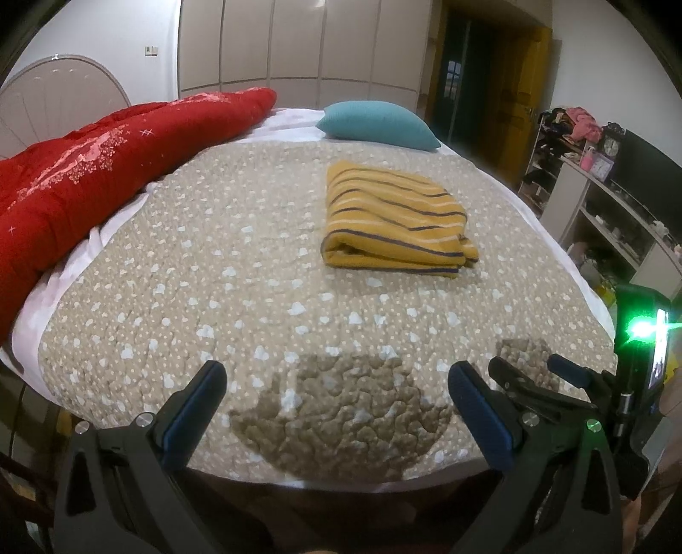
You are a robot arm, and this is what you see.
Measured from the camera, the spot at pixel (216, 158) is 54.3 centimeters away.
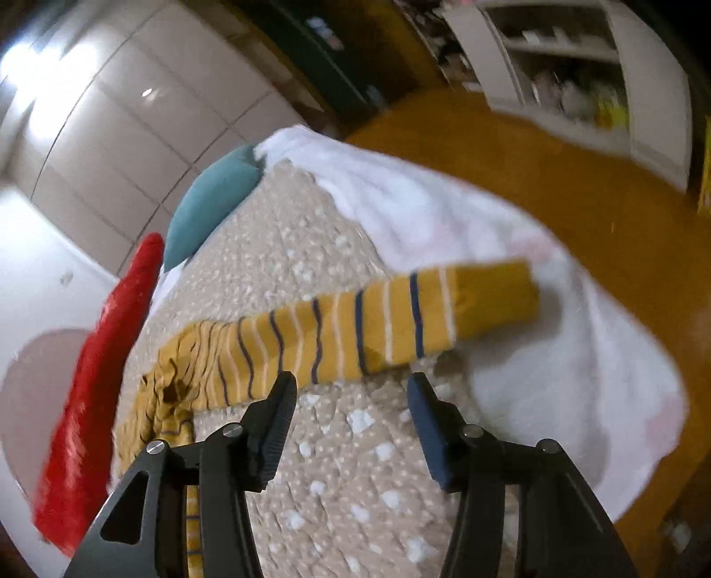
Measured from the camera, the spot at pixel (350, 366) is 16.7 centimeters away.
